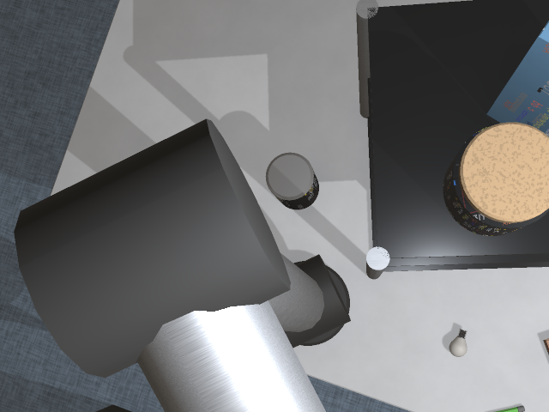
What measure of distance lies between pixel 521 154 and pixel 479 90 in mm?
135

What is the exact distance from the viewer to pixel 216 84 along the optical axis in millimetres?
1145

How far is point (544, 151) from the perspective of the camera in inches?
22.36

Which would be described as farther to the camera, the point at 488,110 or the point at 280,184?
the point at 280,184

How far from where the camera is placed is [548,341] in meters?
1.019

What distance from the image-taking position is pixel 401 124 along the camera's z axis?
69.2 centimetres

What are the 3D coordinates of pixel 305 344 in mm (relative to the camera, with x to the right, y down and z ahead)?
(45, 199, 1047)

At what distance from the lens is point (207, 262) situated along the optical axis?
318mm

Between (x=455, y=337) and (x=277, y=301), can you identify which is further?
(x=455, y=337)

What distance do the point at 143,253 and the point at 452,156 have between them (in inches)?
17.11

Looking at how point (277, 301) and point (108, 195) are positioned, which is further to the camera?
point (277, 301)

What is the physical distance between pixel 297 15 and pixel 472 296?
0.506 metres

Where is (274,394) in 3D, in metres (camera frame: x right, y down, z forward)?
(0.000, 0.088, 0.342)

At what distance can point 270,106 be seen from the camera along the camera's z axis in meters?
1.130

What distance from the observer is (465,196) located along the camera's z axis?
0.580 m

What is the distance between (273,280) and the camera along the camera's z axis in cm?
33.1

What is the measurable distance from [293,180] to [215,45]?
0.300m
